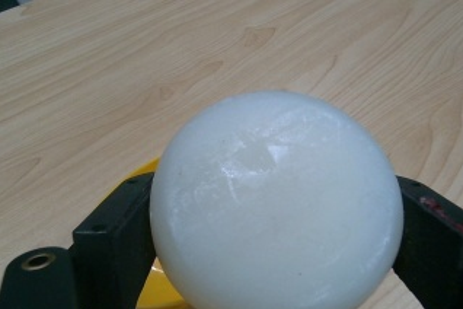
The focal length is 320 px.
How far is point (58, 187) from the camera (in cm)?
21.5
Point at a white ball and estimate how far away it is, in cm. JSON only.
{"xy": [277, 204], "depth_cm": 6.5}
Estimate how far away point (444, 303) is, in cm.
7.0
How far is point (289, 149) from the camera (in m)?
0.068
